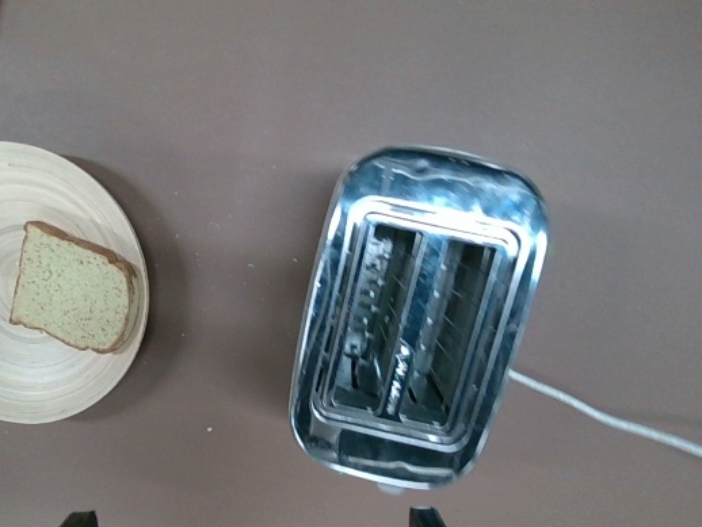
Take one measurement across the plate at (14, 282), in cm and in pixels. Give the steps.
Physical span ≈ 30.4 cm
Opposite edges: (14, 144), (14, 422)
Apparent span = 422 - 144 = 278 px
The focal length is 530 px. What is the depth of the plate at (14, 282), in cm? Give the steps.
Distance = focal length × physical span / apparent span = 530 × 30.4 / 278 = 58.0 cm
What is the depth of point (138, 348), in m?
0.596
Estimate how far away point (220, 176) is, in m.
0.548
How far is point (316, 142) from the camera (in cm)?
53.0
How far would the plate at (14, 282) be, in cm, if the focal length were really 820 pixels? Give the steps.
Distance = focal length × physical span / apparent span = 820 × 30.4 / 278 = 89.7 cm
